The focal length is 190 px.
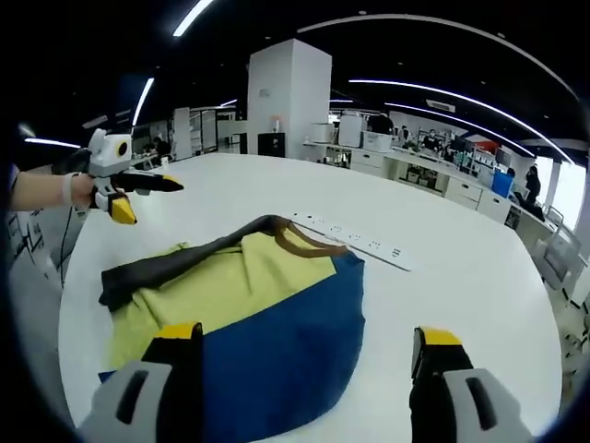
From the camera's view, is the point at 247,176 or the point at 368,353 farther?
the point at 247,176

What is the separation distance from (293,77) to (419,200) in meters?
2.512

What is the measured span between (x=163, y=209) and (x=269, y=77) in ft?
9.241

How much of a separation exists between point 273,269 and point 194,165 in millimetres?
1181

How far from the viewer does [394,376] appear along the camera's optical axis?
14.4 centimetres

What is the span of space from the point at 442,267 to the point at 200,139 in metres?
6.784

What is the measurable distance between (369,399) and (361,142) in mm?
2340

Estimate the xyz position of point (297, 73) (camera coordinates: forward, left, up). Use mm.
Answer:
(1994, 101, 2255)

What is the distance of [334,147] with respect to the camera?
2.166 meters

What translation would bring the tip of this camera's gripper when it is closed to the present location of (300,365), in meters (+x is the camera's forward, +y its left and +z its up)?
(0.016, 0.014, -0.056)

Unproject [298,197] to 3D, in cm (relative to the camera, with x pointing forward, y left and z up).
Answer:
(55.2, 1.8, 11.4)

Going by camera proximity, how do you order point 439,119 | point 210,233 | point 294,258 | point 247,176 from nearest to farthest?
point 294,258 → point 210,233 → point 247,176 → point 439,119

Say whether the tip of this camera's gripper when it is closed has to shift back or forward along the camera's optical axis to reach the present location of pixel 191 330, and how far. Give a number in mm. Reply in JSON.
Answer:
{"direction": "back", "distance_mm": 48}

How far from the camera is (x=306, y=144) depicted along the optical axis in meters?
2.436

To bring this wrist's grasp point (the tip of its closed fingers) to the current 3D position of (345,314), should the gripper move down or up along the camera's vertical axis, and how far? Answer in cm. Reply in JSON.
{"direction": "down", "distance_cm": 2.5}

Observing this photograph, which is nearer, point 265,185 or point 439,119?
point 265,185

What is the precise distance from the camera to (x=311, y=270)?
0.273 m

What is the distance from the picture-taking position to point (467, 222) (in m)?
0.480

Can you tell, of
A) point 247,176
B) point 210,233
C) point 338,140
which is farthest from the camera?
point 338,140

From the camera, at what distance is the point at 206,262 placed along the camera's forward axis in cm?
27.5

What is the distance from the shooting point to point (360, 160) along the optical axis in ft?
6.616

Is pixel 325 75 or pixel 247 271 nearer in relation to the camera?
pixel 247 271

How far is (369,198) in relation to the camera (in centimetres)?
56.8

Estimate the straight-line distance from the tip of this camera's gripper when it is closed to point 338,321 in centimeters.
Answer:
6.3

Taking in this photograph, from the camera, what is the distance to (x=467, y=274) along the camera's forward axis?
270mm

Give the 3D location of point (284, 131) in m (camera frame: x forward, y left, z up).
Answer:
(2.397, 0.278, 1.446)
